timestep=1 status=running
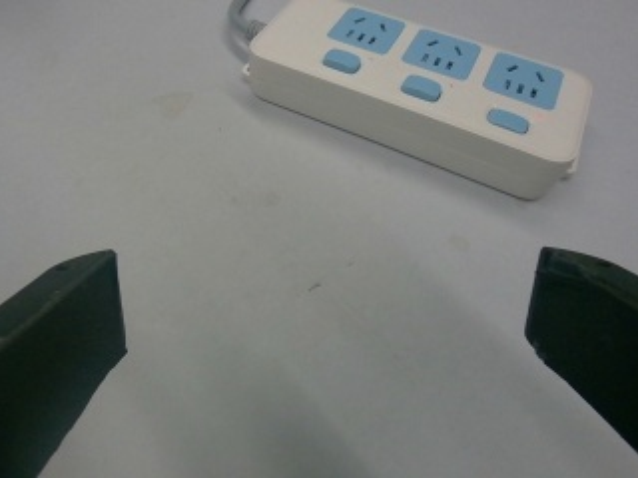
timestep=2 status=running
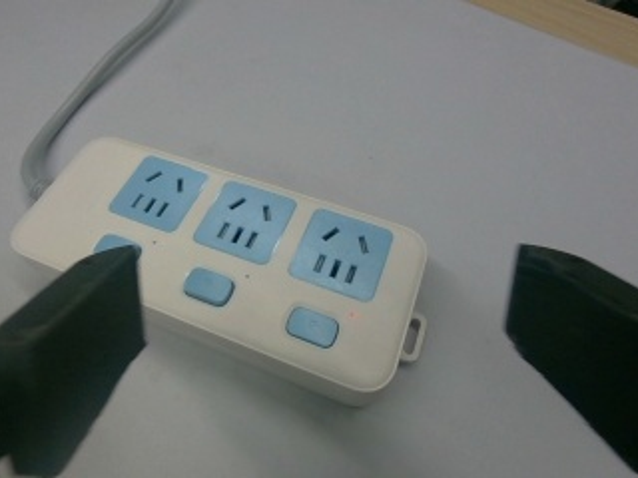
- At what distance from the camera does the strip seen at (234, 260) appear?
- 0.17 m.
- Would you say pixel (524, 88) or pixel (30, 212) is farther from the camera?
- Pixel (524, 88) is further.
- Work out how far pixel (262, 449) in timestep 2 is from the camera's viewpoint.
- It's 0.16 m away.
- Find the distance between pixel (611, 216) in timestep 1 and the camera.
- 0.22 m from the camera.
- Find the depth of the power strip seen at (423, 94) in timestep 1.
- 0.21 m or so.
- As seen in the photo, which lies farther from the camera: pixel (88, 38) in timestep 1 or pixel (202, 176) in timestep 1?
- I think pixel (88, 38) in timestep 1.
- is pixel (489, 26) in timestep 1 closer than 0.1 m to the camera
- no
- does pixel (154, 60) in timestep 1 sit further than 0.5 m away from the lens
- no
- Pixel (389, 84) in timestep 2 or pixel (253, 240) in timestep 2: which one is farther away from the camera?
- Pixel (389, 84) in timestep 2 is farther.
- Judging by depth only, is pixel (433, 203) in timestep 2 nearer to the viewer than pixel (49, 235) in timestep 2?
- no
